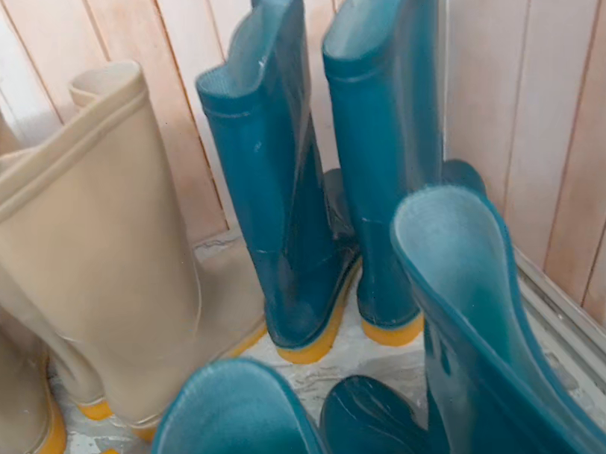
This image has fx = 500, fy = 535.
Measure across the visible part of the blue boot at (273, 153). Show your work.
Physical size ~ 27.8 cm
Opposite edges: (244, 17), (317, 360)
Apparent size = sqrt((317 - 244)**2 + (360 - 17)**2) = 351 px
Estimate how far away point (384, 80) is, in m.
0.295
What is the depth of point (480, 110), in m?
0.542
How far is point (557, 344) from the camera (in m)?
0.465
